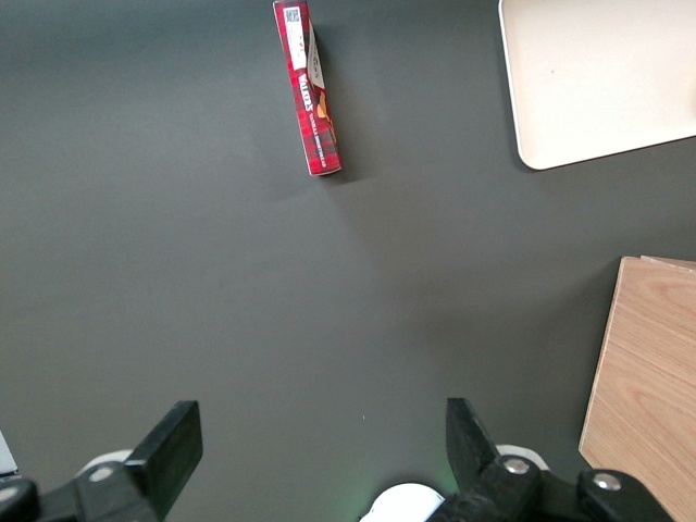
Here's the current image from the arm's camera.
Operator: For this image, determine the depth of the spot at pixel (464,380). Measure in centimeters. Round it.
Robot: Its depth is about 72 centimeters.
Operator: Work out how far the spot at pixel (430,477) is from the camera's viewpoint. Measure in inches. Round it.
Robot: Approximately 30 inches.
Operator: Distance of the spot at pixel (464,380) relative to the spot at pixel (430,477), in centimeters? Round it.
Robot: Around 20 centimeters, point to point.
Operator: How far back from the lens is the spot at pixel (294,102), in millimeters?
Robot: Its depth is about 630 millimeters.
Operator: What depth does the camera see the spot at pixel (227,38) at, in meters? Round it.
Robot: Estimated at 0.61 meters.
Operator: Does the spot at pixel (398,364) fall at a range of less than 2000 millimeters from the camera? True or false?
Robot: true
